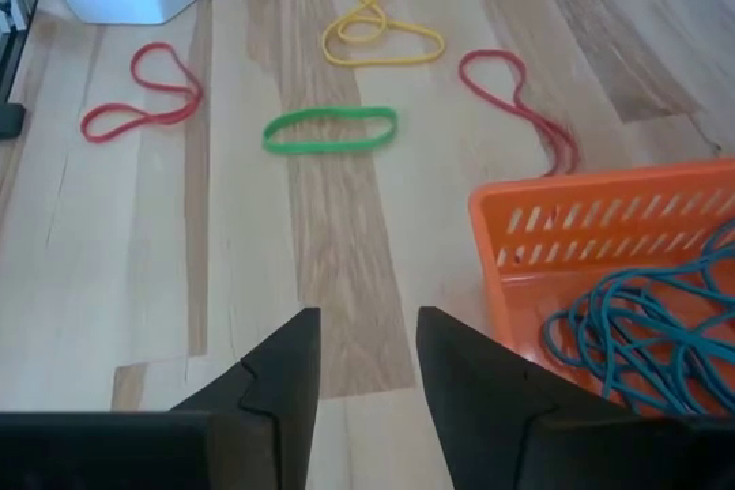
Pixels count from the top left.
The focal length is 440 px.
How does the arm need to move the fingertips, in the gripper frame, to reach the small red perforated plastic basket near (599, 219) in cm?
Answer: right 9.2, up 0.7, forward 6.5
